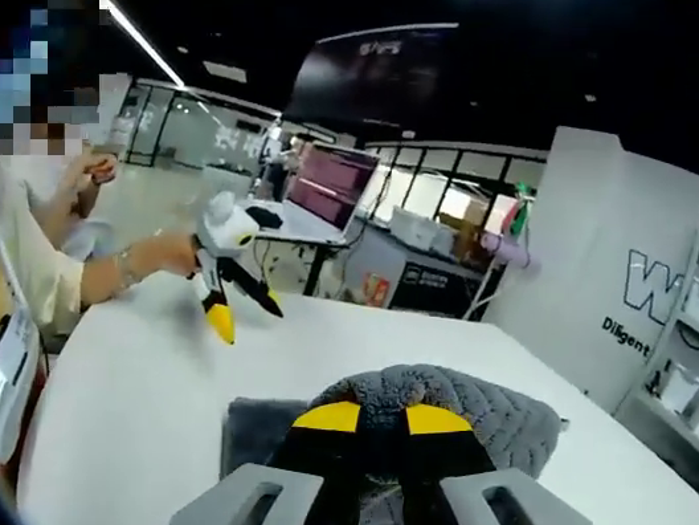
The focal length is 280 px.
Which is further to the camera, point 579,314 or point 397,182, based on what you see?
point 397,182

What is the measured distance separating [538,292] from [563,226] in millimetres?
686

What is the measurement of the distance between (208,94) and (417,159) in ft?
17.004

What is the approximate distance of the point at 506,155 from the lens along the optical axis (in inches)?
135.03

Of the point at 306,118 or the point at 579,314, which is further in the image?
the point at 579,314

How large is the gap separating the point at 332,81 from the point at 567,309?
8.283 ft

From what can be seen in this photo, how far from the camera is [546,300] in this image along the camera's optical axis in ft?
6.910

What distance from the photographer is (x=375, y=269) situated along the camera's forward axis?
2.519 meters

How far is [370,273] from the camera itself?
2565 millimetres

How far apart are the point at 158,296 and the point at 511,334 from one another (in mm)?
2787

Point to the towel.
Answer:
(466, 407)

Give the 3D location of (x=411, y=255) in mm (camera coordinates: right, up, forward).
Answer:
(491, 59, 2204)

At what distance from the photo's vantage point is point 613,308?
5.099 feet

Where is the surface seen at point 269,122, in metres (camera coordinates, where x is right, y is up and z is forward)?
(-2.017, 3.409, 6.061)

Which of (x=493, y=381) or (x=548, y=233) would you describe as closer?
(x=493, y=381)

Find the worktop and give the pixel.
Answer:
[135,394]

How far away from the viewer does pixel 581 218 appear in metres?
1.888

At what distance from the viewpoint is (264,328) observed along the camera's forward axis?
1.556 feet

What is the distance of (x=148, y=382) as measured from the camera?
9.90 inches
